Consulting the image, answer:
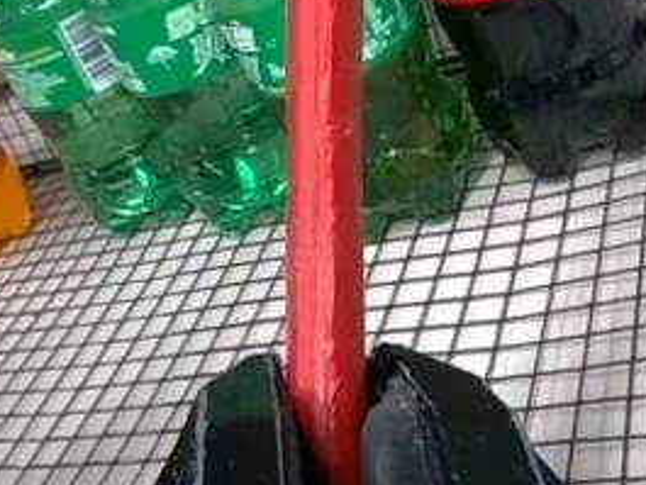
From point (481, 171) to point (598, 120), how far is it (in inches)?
2.11

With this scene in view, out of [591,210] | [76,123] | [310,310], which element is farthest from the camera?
[76,123]

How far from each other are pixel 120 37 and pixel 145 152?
7.0 cm

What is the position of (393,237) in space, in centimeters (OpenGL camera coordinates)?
(2.4, 0.2, -34.2)

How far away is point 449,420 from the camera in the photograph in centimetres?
7.9

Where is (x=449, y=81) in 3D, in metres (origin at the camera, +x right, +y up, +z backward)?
(0.042, 0.054, -0.333)

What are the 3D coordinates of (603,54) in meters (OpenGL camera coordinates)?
(0.084, 0.056, -0.302)

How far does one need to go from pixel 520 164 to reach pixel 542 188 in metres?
0.020

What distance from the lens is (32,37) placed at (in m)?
0.358

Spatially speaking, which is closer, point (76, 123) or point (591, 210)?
point (591, 210)

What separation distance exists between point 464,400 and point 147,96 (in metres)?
0.281

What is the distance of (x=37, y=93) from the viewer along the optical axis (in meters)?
0.371

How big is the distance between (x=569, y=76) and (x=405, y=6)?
5.5 cm

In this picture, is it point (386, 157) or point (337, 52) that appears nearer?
point (337, 52)

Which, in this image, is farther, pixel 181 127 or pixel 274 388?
pixel 181 127

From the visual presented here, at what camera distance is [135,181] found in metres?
0.398

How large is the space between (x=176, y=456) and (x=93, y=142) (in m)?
0.319

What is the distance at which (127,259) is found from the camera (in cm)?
40.3

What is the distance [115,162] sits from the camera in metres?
0.391

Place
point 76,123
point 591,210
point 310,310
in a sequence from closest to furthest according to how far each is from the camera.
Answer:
point 310,310 < point 591,210 < point 76,123

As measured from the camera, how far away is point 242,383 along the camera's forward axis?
0.088 m

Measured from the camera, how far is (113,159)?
1.278 feet

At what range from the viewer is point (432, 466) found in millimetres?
75
